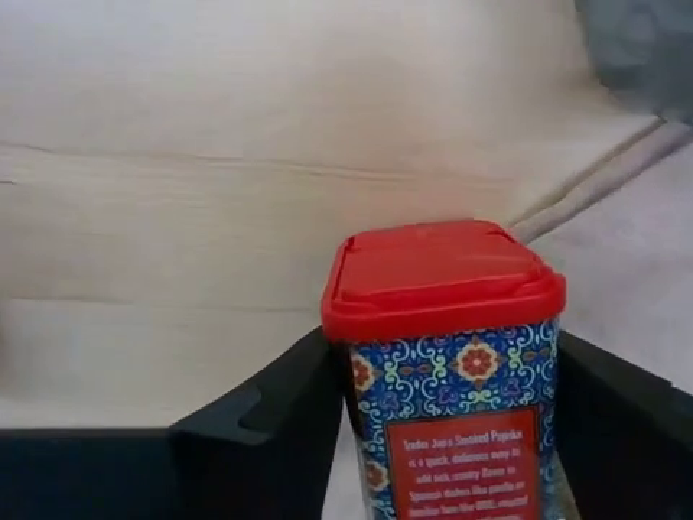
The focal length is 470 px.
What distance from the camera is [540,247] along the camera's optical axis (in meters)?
0.138

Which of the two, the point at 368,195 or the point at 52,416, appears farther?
the point at 52,416

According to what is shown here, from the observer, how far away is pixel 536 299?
77 mm

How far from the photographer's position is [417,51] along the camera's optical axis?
126mm

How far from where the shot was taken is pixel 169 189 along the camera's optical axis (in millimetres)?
138

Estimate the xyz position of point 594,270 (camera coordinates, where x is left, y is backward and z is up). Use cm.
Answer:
(-7.8, -14.1, -0.3)

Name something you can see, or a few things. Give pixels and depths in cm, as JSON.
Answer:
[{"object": "red-lidded paprika tin", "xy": [442, 360], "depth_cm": 7.9}]

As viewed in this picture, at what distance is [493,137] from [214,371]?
113 millimetres

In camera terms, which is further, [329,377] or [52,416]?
[52,416]

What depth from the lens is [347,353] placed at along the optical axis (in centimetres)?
8.2

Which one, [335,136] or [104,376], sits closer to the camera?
[335,136]

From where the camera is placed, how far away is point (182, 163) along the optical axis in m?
0.135

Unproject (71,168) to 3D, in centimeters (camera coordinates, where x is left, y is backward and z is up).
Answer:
(7.5, -13.5, 2.5)

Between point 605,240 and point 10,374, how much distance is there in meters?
0.189

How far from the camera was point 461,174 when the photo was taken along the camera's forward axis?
5.35 inches

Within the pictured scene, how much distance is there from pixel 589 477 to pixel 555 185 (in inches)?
3.35

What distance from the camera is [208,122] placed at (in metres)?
0.132

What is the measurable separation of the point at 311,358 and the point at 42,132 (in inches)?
4.04
